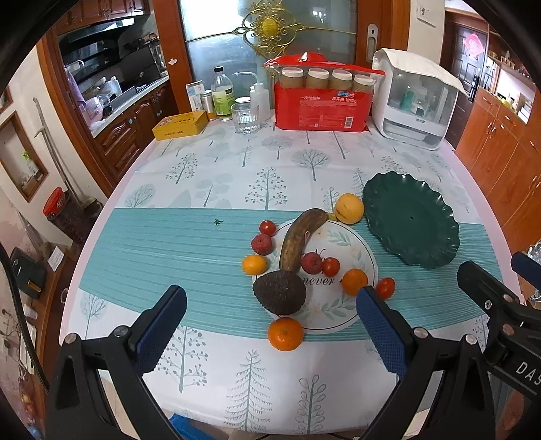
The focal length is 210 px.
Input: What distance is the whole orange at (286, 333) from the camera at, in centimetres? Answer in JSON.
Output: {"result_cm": 23.4}
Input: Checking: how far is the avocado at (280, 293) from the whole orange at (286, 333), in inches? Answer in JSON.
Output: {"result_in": 2.1}
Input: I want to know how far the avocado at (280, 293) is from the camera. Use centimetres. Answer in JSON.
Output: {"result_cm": 24.3}
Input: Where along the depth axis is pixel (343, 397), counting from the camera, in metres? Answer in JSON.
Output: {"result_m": 0.201}
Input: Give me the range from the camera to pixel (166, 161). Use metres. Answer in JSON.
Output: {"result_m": 0.525}
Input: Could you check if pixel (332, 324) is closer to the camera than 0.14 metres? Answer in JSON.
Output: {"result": false}
